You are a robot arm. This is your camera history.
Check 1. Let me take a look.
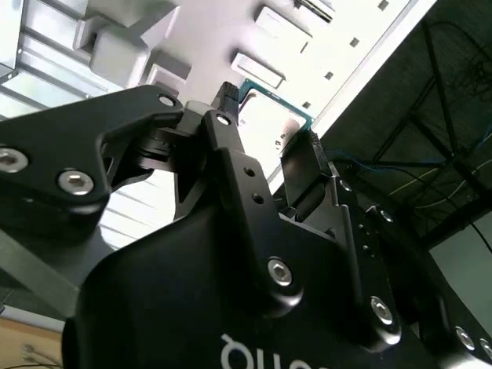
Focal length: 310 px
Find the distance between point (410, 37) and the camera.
1064 millimeters

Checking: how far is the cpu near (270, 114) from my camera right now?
147 millimeters

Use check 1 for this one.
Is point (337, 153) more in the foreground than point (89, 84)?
no

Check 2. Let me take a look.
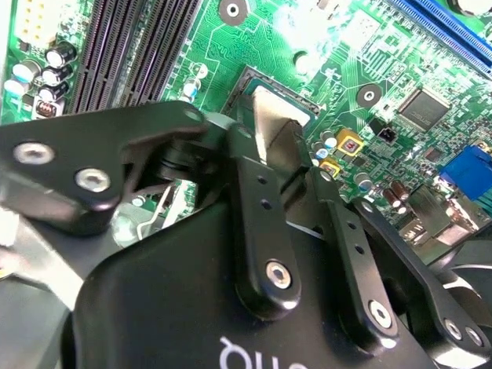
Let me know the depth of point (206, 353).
56 millimeters

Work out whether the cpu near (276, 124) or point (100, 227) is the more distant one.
the cpu near (276, 124)

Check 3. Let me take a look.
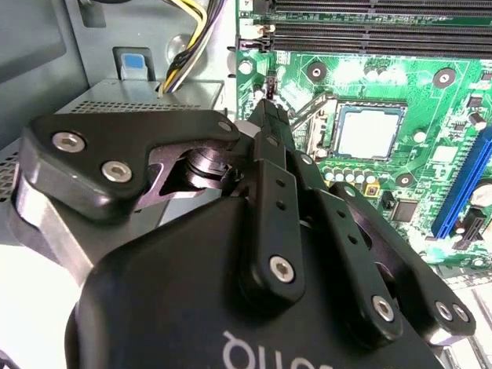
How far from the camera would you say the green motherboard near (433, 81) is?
186 millimeters

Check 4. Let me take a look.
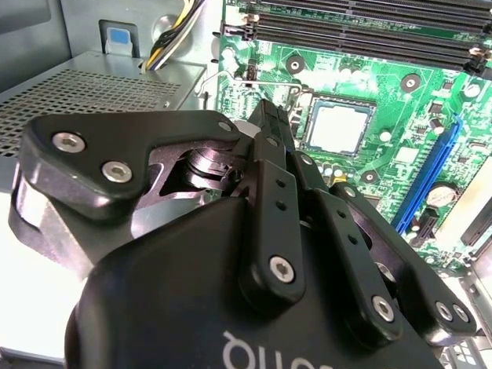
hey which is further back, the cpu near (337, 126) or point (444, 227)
point (444, 227)

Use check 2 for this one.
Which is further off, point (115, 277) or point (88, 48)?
point (88, 48)

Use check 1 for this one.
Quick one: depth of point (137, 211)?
450 millimeters

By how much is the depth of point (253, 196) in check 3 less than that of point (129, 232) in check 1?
385 millimeters

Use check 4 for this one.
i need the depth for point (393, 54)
185 millimeters

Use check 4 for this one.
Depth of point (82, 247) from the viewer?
67 millimeters

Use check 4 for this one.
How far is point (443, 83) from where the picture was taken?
198 millimeters

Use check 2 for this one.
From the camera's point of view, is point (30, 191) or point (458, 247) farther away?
point (458, 247)

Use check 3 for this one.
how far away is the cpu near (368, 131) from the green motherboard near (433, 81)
46 millimeters

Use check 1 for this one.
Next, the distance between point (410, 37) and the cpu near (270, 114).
1172 millimeters

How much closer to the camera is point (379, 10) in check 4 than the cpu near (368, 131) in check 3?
31 millimeters

